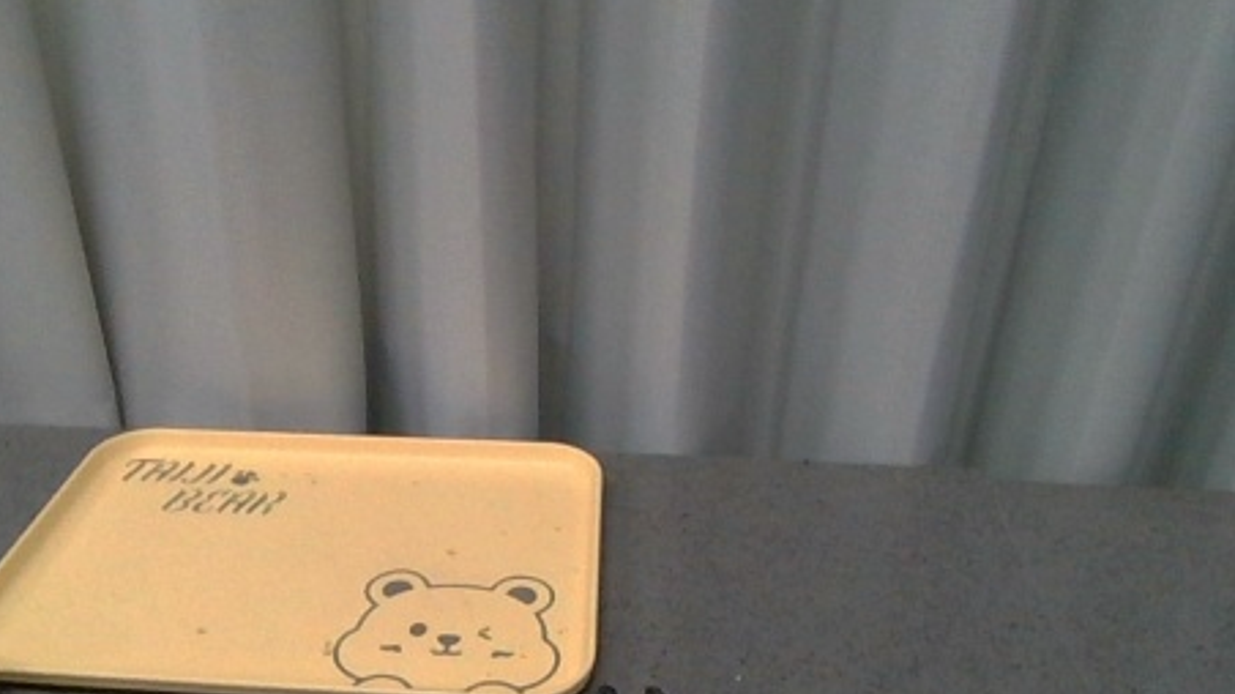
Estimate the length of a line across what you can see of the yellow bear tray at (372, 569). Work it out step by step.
True size ~ 31.5 cm
Opposite edges: (10, 553), (596, 580)
Size in the image = sqrt((596 - 10)**2 + (580 - 553)**2) = 587 px
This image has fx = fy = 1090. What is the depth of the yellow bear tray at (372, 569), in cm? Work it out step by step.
Distance from the camera = focal length * true size / size in the image = 1090 * 31.5 / 587 = 58.5 cm
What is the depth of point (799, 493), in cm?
65.3
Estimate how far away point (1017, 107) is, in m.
0.588
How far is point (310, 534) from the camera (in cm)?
61.1
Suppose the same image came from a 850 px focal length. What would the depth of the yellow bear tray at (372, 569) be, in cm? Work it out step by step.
Distance from the camera = focal length * true size / size in the image = 850 * 31.5 / 587 = 45.6 cm
